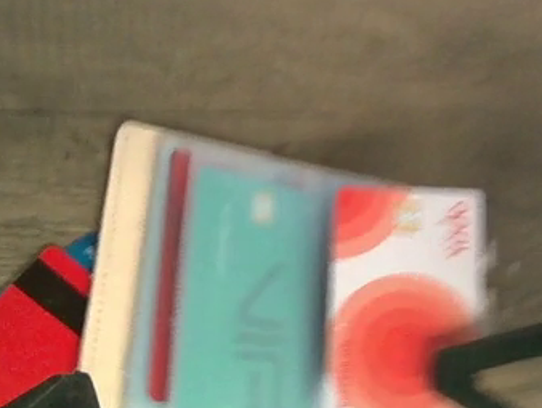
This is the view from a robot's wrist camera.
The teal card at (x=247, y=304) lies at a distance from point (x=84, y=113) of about 0.088 m.
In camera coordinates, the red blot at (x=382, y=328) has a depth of 0.218 m.
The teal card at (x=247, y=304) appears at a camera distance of 0.222 m.
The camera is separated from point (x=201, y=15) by 0.254 m.
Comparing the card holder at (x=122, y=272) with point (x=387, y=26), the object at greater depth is point (x=387, y=26).
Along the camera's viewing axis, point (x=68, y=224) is 0.219 m out.
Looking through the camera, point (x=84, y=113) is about 0.227 m away.
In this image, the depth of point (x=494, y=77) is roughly 0.318 m.
